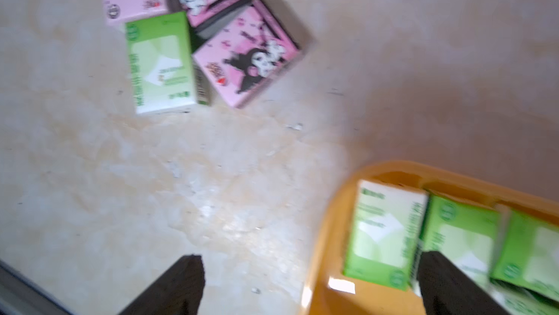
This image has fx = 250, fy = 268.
How much jaw opening does the green-and-white pack seen at (389,210) require? A rough figure will do.
approximately 5 centimetres
What's the distance to the green-and-white pack seen at (389,210) from the camera position? A rough figure will do.
approximately 19 centimetres
